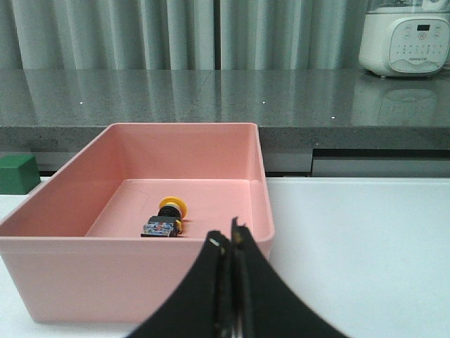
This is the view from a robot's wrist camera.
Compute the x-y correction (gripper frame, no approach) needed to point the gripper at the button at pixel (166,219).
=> left by 74 mm; down by 147 mm
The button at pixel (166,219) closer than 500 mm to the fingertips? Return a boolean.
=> true
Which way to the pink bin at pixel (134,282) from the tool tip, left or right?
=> left
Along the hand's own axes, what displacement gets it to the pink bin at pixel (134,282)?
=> left by 81 mm; down by 134 mm; forward by 147 mm
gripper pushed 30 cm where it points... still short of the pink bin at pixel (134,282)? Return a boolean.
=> false
